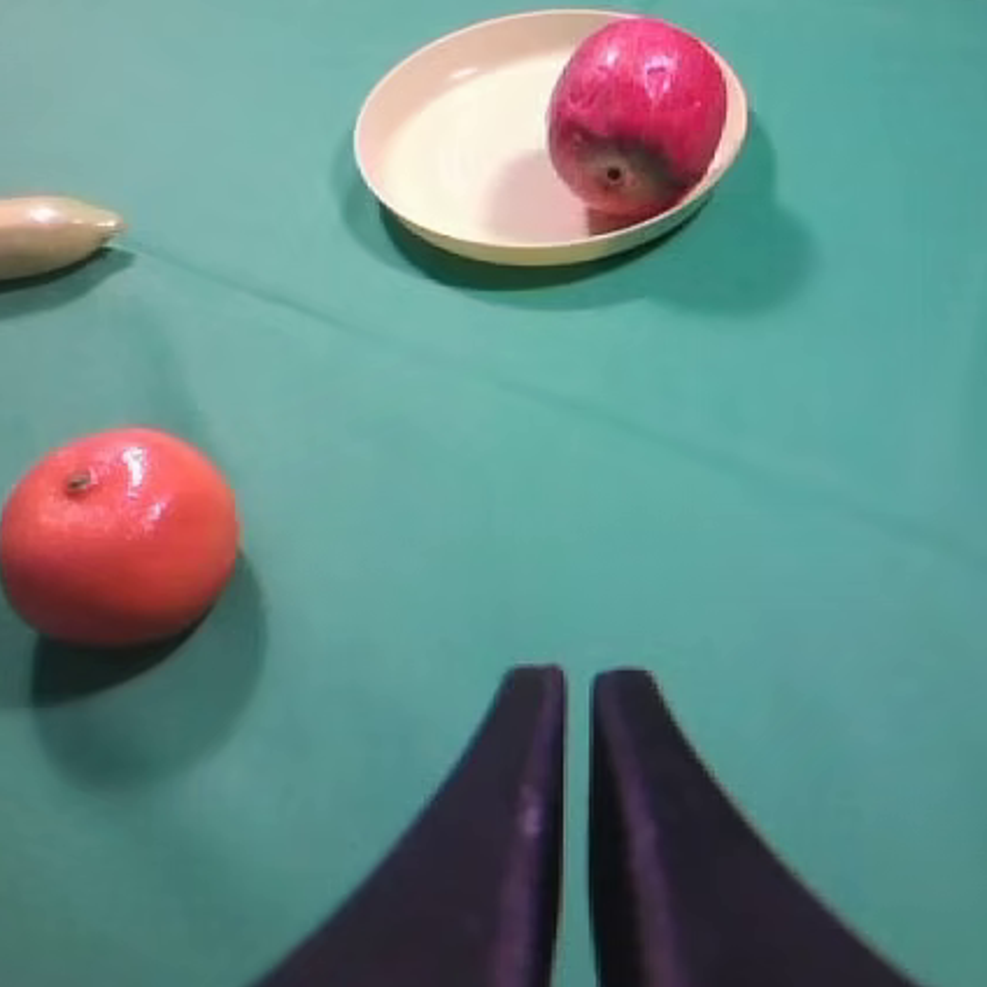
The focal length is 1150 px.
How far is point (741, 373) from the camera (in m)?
0.46
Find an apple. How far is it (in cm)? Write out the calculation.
Position in the image: (641, 91)
Edge pixels: (594, 210), (674, 30)
Size in the image = √((674 - 594)² + (210 - 30)²) = 197 px
Real size ≈ 8.0 cm
Depth = focal length · real size / size in the image = 1150 · 8.0 / 197 = 46.7 cm
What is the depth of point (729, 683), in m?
0.37
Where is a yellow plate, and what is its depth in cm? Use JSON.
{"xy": [448, 133], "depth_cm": 56.4}
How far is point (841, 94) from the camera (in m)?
0.57
